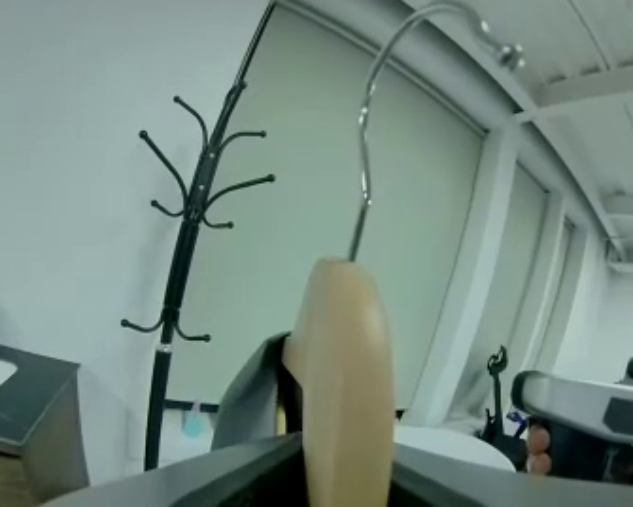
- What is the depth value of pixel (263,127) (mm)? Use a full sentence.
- Pixel (263,127) has a depth from the camera of 1238 mm.
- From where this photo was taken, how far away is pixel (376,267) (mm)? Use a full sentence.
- In camera coordinates, pixel (376,267) has a depth of 1495 mm.
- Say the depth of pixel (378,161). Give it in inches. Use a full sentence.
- The distance between the lens and pixel (378,161) is 57.9 in.
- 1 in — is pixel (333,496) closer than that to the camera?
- No
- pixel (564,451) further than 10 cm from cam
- Yes
